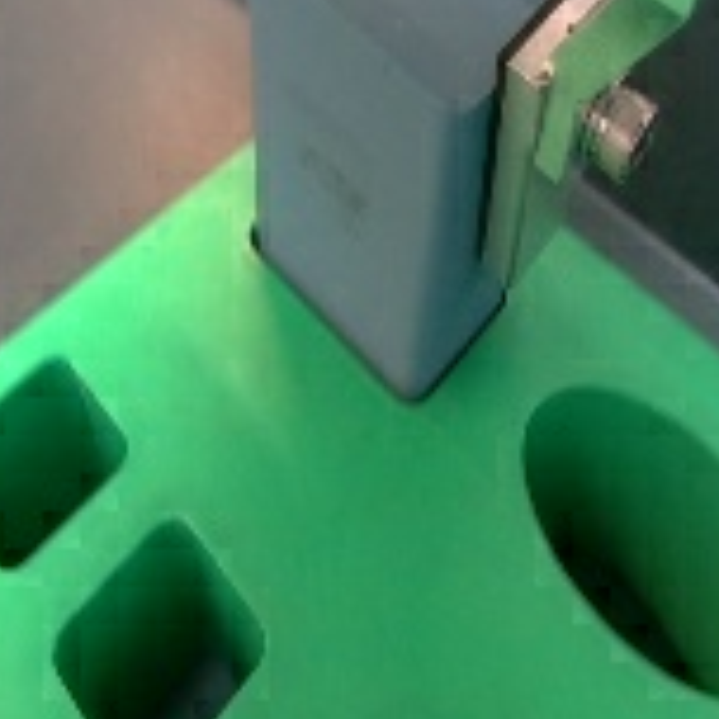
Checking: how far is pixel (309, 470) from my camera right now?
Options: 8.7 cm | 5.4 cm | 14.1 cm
14.1 cm
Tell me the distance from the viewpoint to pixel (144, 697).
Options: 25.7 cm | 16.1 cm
16.1 cm
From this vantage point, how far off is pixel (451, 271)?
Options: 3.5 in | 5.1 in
5.1 in
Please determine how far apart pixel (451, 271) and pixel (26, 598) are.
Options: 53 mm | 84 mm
84 mm
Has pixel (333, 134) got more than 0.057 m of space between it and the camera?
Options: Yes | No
Yes
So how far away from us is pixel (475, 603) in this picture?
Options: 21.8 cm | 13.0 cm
13.0 cm
